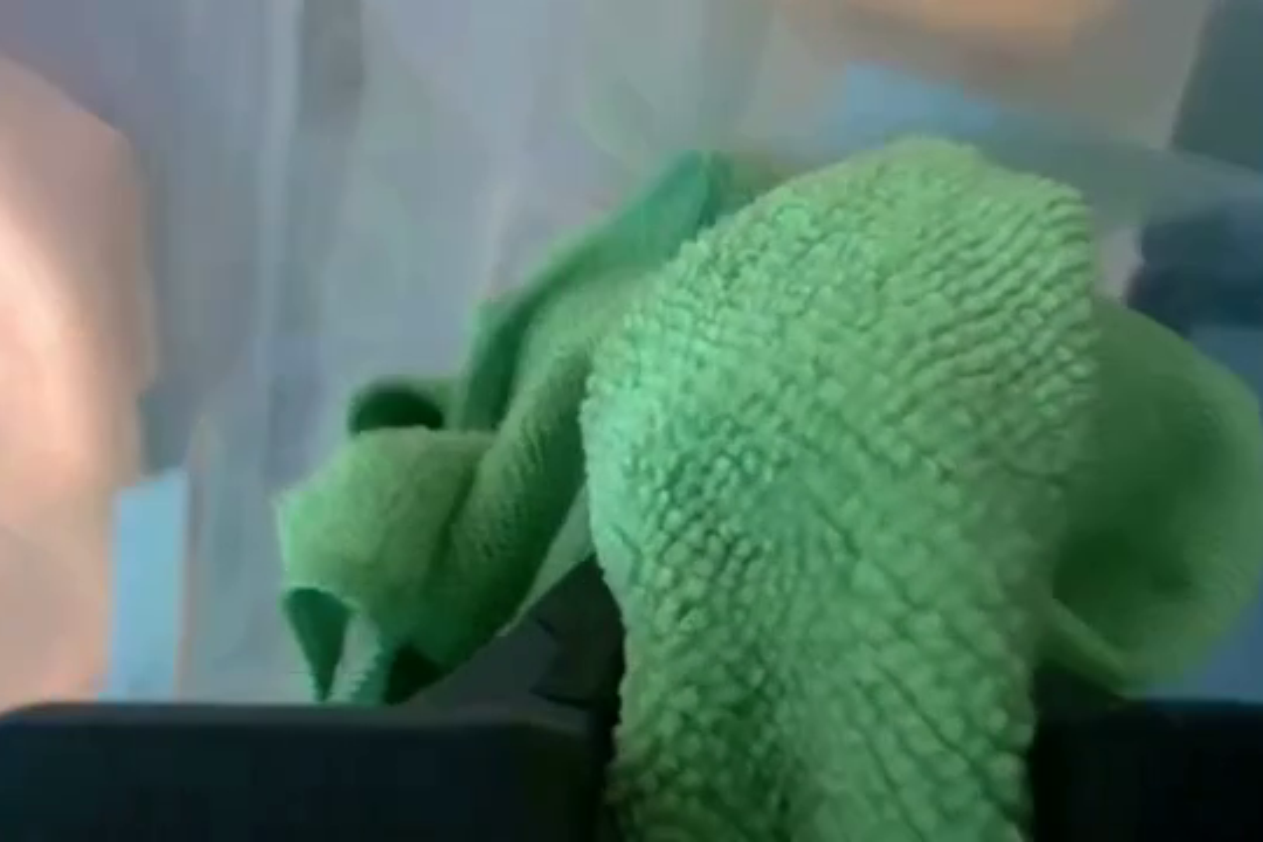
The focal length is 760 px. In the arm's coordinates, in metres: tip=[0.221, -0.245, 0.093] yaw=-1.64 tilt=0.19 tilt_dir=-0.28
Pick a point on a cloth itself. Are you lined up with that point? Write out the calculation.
Cloth itself: at (684, 700)
Where the gripper would land: (735, 559)
Error right in the picture ≈ -0.010 m
Error up in the picture ≈ 0.002 m
Picture right, in the arm's axes = (cos(yaw), sin(yaw)) = (cos(-1.64), sin(-1.64)) = (-0.069, -0.998)
Picture up, in the arm's axes = (-sin(yaw), cos(yaw)) = (0.998, -0.069)
Move = error right × picture right + error up × picture up = -0.010 × (-0.069, -0.998) + 0.002 × (0.998, -0.069) = (0.003, 0.010) m
Goal = tip + move = (0.221, -0.245) + (0.003, 0.010) = (0.224, -0.235) m
Length of the move = √(0.003² + 0.010²) = 0.010 m
Lined up (within 0.02 m)? 0.010 < 0.02, so yes
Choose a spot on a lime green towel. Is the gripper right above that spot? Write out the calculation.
Lime green towel: at (850, 468)
Where the gripper would land: (735, 559)
Error right in the picture ≈ 0.005 m
Error up in the picture ≈ 0.022 m
Picture right, in the arm's axes = (cos(yaw), sin(yaw)) = (cos(-1.64), sin(-1.64)) = (-0.069, -0.998)
Picture up, in the arm's axes = (-sin(yaw), cos(yaw)) = (0.998, -0.069)
Move = error right × picture right + error up × picture up = 0.005 × (-0.069, -0.998) + 0.022 × (0.998, -0.069) = (0.022, -0.007) m
Goal = tip + move = (0.221, -0.245) + (0.022, -0.007) = (0.243, -0.252) m
Length of the move = √(0.022² + (-0.007)²) = 0.023 m
Lined up (within 0.02 m)? 0.023 ≥ 0.02, so no
